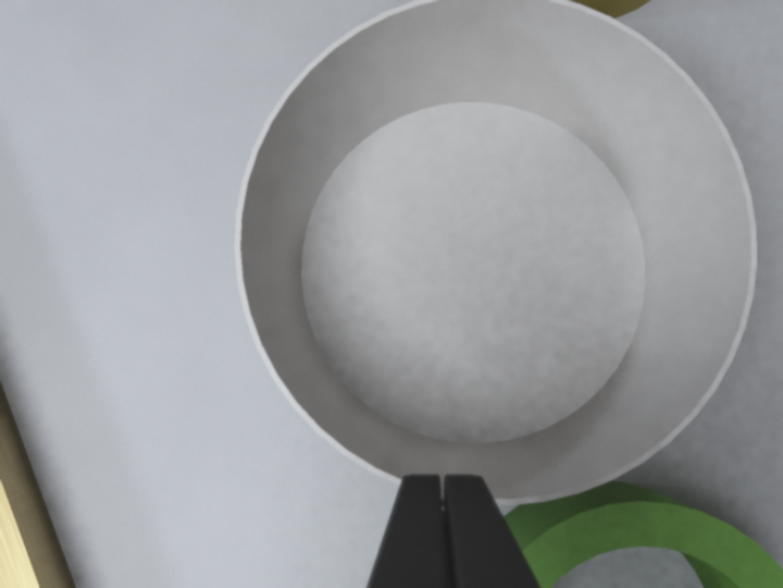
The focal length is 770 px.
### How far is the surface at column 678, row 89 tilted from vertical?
approx. 4 degrees

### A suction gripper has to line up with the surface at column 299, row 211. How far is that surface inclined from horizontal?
approx. 78 degrees

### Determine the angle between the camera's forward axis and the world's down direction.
approx. 6 degrees

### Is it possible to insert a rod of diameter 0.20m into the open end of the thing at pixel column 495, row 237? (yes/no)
no

